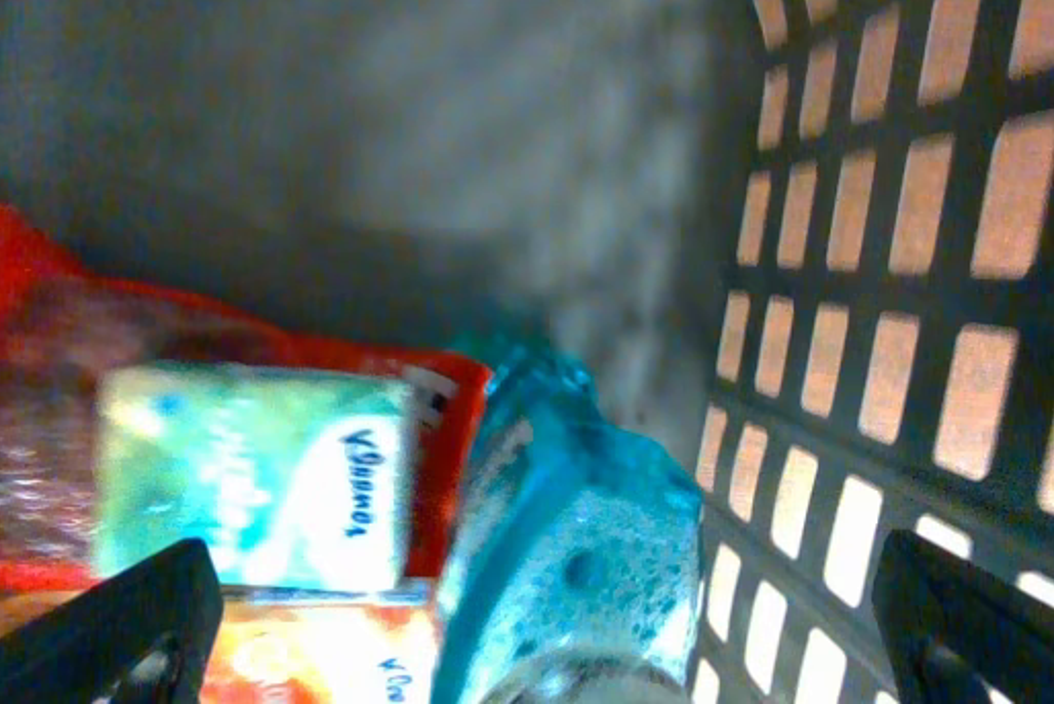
If this photo were flipped upside down, would the red snack packet located at (19, 265) appear above the translucent teal packet located at (255, 456)?
a: no
b: yes
Answer:
a: no
Scanning the photo from top to bottom, which of the red snack packet located at (19, 265) or the translucent teal packet located at (255, 456) would you reach last?
a: the translucent teal packet
b: the red snack packet
Answer:
a: the translucent teal packet
If you average the pixel positions of the translucent teal packet located at (255, 456) and the red snack packet located at (19, 265), is the result to the left or right of the translucent teal packet located at (255, 456)?
a: left
b: right
Answer:
a: left
In a horizontally mirrored copy of this shot, the red snack packet located at (19, 265) sits on which side of the translucent teal packet located at (255, 456), right or left?
a: right
b: left
Answer:
a: right
